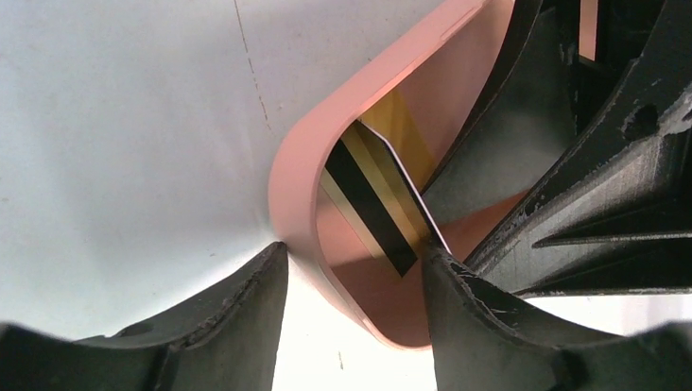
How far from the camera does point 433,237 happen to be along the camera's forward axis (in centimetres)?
17.8

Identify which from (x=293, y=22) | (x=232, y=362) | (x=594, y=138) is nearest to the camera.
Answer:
(x=232, y=362)

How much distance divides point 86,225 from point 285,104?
78 millimetres

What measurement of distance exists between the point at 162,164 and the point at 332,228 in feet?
0.22

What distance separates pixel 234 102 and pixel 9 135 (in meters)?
0.06

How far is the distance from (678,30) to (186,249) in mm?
153

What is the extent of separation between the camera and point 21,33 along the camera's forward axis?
113 mm

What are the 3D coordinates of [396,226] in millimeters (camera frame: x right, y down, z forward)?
(22, 13, 176)

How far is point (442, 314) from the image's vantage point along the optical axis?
10.7cm

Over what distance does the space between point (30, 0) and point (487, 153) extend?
15.7 cm

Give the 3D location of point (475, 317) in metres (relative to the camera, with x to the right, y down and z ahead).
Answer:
(0.026, 0.024, 0.079)

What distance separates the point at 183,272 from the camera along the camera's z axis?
0.14 m

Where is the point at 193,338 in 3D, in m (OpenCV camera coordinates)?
(-0.025, 0.023, 0.066)

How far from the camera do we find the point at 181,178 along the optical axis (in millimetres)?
140

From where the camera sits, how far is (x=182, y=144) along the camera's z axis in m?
0.14

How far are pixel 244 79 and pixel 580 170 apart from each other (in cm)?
11.3

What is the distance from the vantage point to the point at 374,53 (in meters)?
0.18

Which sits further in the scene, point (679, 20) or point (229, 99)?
point (229, 99)

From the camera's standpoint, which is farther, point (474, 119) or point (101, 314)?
point (474, 119)

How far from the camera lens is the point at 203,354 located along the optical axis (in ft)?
0.22

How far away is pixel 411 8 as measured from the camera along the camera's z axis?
184 mm

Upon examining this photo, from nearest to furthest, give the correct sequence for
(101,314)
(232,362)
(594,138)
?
(232,362) < (594,138) < (101,314)
